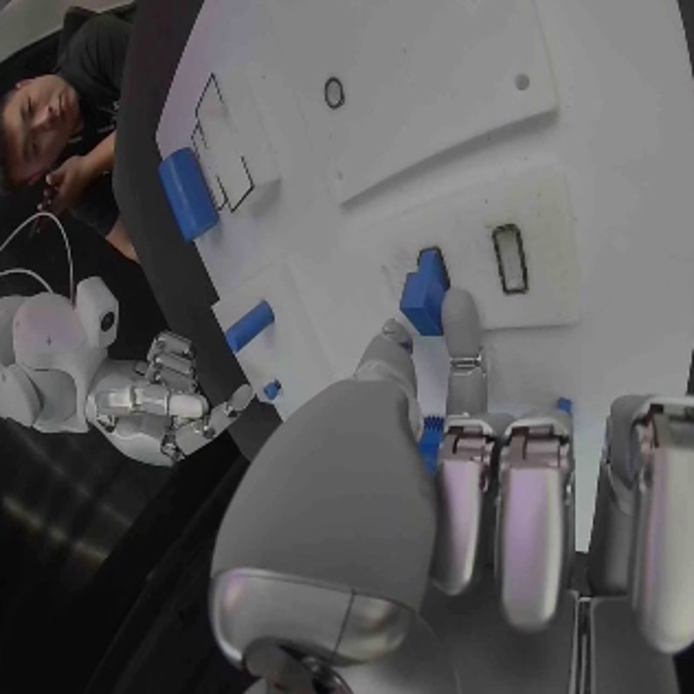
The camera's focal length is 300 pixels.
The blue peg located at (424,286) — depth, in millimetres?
122 mm
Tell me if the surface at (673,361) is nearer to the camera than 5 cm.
No
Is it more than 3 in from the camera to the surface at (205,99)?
Yes
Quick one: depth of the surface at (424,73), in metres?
0.096 m
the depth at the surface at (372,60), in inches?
4.2 in
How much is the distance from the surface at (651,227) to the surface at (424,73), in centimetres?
9.7 cm
